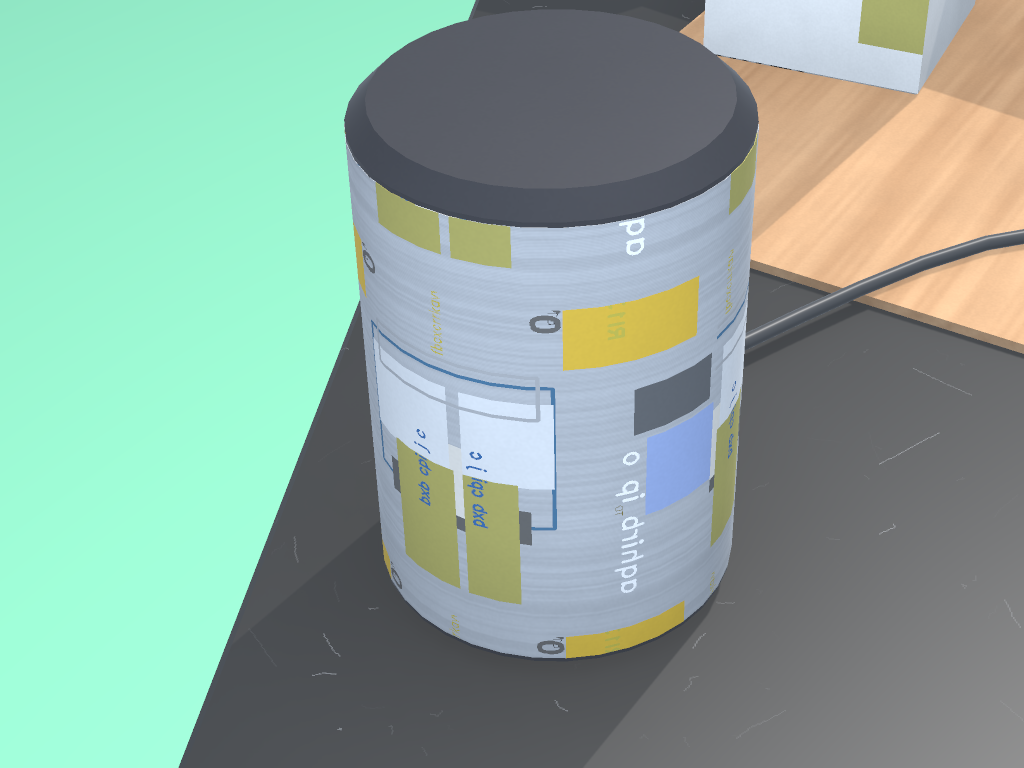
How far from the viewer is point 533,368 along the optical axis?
1.034 feet

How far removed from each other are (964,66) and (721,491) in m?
0.248

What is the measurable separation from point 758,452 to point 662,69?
0.379ft

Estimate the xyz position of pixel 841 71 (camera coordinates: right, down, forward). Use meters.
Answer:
(0.099, -0.094, 0.546)

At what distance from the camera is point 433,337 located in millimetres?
319

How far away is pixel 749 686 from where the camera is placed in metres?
0.358

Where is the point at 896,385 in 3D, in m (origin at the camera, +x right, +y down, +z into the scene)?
(0.091, 0.000, 0.433)

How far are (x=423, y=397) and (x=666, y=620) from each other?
7.2cm

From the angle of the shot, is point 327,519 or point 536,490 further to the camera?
point 327,519

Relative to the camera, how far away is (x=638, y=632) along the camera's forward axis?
0.359m

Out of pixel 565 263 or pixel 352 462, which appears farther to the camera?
pixel 352 462

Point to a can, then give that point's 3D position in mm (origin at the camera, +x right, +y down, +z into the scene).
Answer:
[554,324], at (7, -10, 309)

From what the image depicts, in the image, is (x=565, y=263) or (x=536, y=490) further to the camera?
(x=536, y=490)

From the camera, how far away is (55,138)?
175.0cm

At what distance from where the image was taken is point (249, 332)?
1.488 meters

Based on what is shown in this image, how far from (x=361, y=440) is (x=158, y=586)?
86.6cm

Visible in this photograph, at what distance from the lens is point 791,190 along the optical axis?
0.499 metres

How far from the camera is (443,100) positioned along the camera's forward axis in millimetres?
322
